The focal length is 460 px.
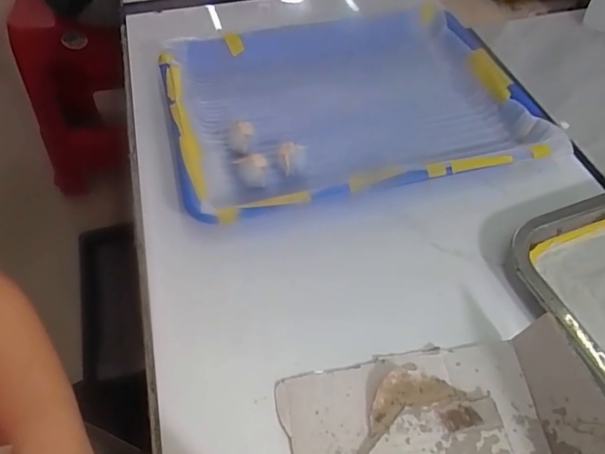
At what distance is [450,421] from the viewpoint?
287 millimetres

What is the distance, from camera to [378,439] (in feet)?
0.91

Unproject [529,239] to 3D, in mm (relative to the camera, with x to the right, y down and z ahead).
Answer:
(177, 10, 362)

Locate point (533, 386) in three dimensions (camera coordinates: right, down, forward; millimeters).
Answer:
(147, 102, 295)

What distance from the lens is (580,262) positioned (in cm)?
36.5

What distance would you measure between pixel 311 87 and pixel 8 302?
1.133 feet

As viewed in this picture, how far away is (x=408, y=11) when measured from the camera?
0.53 meters

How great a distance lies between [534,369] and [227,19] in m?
0.58

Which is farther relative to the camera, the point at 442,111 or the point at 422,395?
the point at 442,111

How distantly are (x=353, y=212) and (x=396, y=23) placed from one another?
0.26 meters

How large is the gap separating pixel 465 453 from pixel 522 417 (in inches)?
1.82

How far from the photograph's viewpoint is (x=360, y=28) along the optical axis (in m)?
0.49

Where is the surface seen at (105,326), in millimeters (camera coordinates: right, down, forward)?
(-543, 274, 1230)

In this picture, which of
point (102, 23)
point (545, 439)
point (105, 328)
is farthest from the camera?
point (105, 328)

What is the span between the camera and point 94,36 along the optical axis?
107.4 centimetres

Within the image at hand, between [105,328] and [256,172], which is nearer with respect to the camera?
[256,172]

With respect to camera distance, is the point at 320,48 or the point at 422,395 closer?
the point at 422,395

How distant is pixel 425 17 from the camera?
529 millimetres

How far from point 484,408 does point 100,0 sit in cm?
110.0

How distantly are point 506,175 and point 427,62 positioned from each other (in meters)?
0.17

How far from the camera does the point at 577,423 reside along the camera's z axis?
26.5cm

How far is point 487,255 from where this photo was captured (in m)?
0.37

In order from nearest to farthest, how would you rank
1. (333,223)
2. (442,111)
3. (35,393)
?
(35,393)
(333,223)
(442,111)
